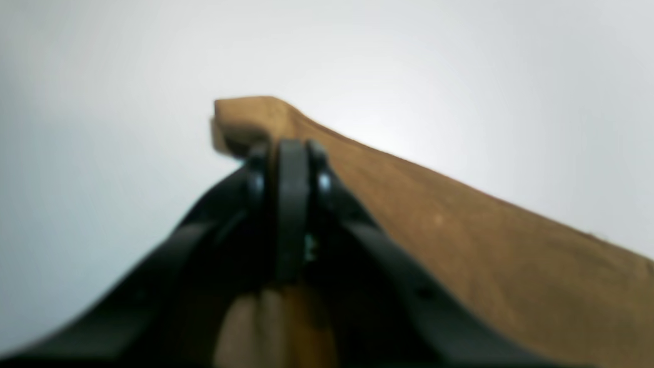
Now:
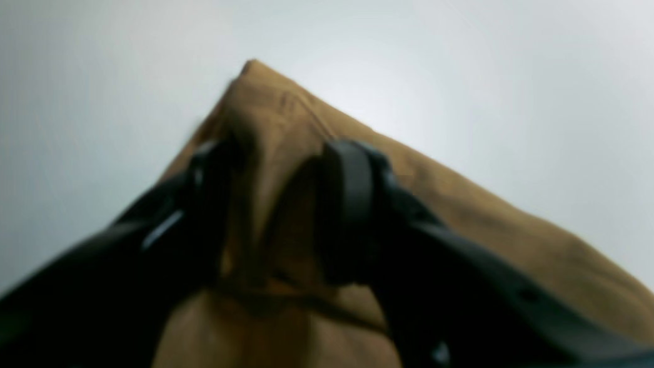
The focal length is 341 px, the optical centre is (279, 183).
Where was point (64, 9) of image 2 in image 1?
out of view
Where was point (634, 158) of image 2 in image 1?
out of view
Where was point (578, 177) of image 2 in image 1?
out of view
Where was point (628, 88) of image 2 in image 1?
out of view
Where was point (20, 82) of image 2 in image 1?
out of view
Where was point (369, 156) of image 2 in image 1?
on the gripper
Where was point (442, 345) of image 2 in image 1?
on the gripper
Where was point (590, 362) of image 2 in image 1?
on the gripper
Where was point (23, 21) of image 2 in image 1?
out of view
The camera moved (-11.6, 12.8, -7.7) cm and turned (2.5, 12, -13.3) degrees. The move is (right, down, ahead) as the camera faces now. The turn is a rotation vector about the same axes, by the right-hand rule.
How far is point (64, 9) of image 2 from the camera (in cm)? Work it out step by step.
Match in image 1: out of view, so can't triangulate
Depth ≈ 13.4 cm
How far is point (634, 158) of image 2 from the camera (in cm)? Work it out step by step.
Match in image 1: out of view, so can't triangulate
Depth ≈ 19.2 cm
